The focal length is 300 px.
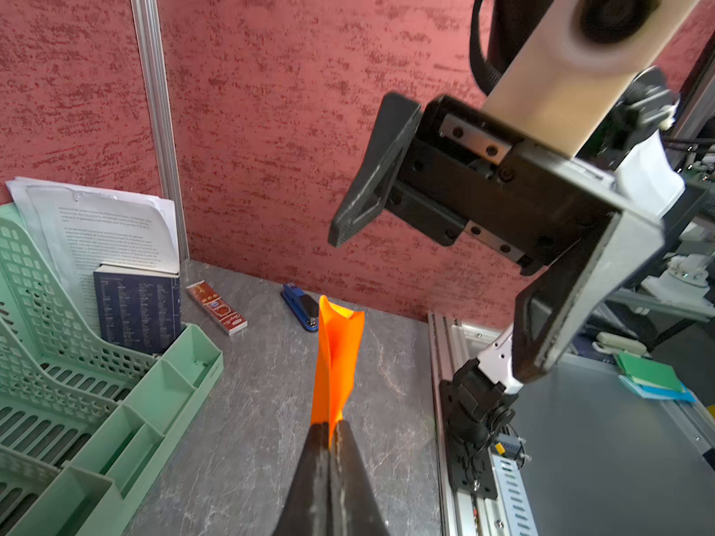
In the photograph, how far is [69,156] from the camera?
49.7 centimetres

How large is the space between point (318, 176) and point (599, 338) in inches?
32.09

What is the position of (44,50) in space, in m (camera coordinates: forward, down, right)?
(0.425, -0.321, -0.491)

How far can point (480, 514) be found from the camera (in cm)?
46.5

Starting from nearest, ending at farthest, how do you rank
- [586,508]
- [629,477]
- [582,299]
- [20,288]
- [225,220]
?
[582,299] → [20,288] → [586,508] → [629,477] → [225,220]

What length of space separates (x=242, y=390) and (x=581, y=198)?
56.9 centimetres

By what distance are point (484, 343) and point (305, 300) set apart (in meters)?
0.460

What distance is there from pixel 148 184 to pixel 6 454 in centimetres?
55.1

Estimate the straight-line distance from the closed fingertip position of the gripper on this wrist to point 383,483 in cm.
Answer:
46.5

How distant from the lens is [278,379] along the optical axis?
58.4 centimetres

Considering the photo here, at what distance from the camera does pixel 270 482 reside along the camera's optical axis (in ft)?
1.449

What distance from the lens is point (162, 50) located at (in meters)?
0.617

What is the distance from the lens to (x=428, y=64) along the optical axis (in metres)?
0.586

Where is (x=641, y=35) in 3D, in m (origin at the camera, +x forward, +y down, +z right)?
(0.105, -0.070, 0.090)

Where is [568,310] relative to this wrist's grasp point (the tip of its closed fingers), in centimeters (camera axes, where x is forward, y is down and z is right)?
(3.0, -3.4, 9.0)

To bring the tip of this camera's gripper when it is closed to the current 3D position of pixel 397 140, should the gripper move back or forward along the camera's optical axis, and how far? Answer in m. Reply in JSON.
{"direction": "forward", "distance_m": 0.051}

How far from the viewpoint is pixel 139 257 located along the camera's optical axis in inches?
18.91

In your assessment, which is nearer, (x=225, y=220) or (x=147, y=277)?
(x=147, y=277)

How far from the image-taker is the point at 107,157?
1.870 feet

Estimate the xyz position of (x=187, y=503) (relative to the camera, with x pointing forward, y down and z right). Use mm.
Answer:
(397, 304, -236)

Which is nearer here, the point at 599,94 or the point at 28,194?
the point at 599,94

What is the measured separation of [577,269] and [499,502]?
499 mm

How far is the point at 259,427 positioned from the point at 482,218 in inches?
19.19

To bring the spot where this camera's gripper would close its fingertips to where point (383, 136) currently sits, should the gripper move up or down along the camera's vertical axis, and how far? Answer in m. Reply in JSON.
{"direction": "up", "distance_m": 0.108}

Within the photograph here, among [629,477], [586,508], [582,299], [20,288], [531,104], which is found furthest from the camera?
[629,477]

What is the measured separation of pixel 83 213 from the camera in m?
0.440
